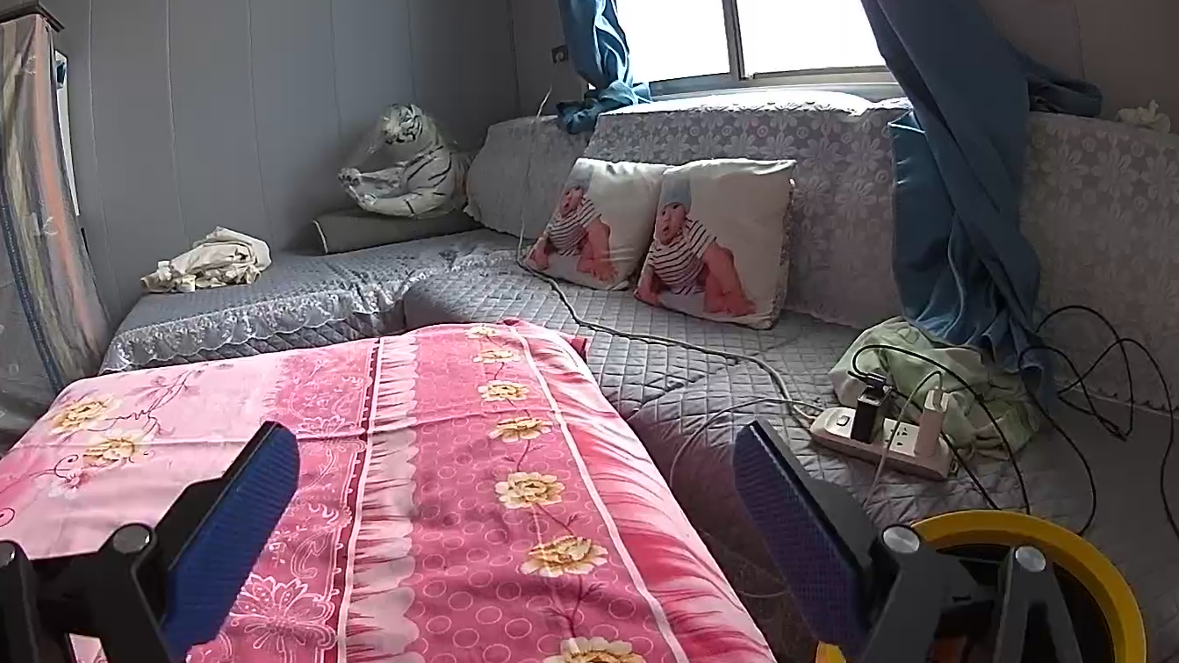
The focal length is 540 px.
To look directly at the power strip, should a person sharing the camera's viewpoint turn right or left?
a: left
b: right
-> b
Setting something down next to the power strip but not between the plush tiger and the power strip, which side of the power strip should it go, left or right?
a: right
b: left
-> a
